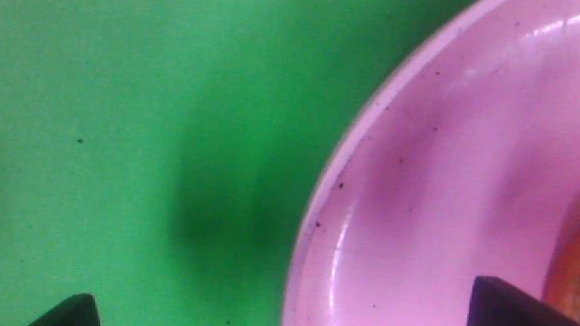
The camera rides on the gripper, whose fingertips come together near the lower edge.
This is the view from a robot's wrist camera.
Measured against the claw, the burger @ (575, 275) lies right.
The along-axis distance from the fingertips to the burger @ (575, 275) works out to 3.1 centimetres.
